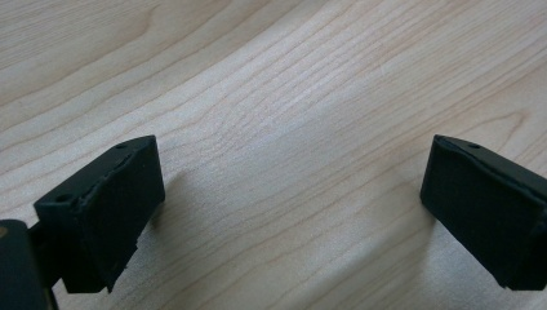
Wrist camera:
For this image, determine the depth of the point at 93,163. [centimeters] 7.1
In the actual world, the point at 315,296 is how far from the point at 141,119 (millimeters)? 90
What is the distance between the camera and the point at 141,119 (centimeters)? 11.0
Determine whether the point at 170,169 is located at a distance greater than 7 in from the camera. No
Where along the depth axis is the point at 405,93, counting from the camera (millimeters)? 116
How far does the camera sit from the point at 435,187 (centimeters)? 8.3
